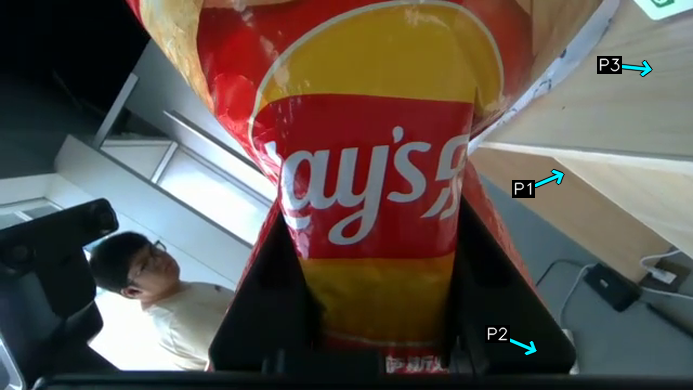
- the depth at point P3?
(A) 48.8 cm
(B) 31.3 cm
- B
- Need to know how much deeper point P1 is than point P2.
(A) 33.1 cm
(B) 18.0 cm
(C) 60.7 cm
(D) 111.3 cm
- D
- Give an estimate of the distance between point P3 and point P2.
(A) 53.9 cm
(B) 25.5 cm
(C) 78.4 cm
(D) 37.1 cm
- D
